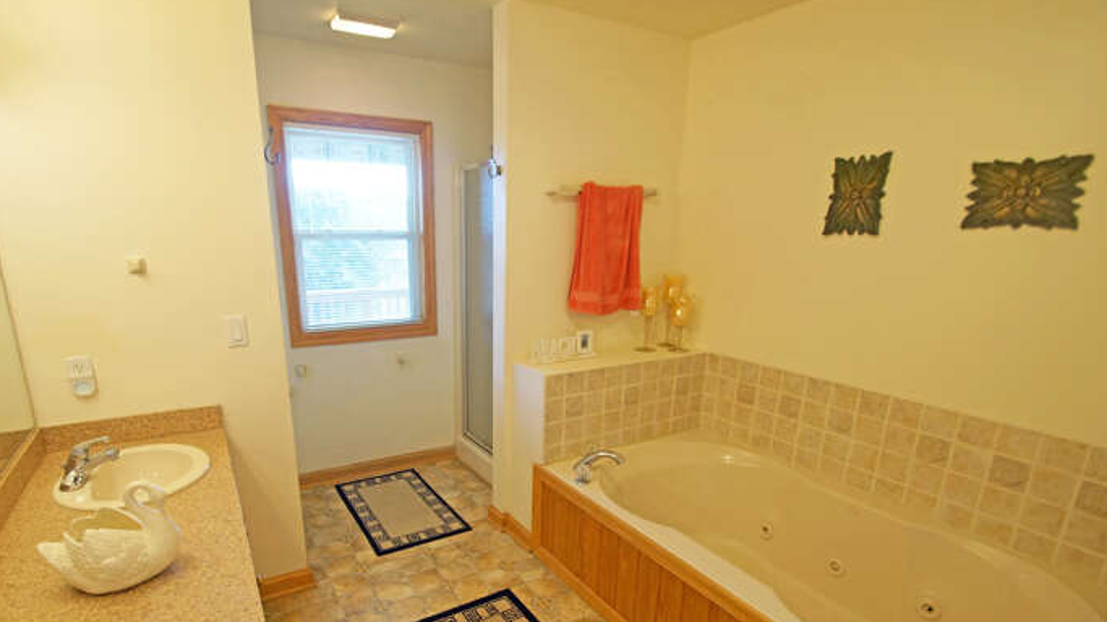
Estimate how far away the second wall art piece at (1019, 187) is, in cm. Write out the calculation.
Endpoints: (966, 194), (1084, 194)
Actual size ~ 39.5 cm
Size in the image = 1084 - 966 = 118 px
Focal length ~ 520 px
Depth = focal length * actual size / size in the image = 520 * 39.5 / 118 = 174.1 cm
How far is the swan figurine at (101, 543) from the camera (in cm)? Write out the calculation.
Endpoints: (52, 568), (166, 495)
Actual size ~ 29.6 cm
Size in the image = sqrt((166 - 52)**2 + (568 - 495)**2) = 135 px
Depth = focal length * actual size / size in the image = 520 * 29.6 / 135 = 114.0 cm
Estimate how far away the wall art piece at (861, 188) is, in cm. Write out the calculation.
Endpoints: (863, 154), (851, 236)
Actual size ~ 34.3 cm
Size in the image = sqrt((863 - 851)**2 + (236 - 154)**2) = 83 px
Depth = focal length * actual size / size in the image = 520 * 34.3 / 83 = 214.9 cm
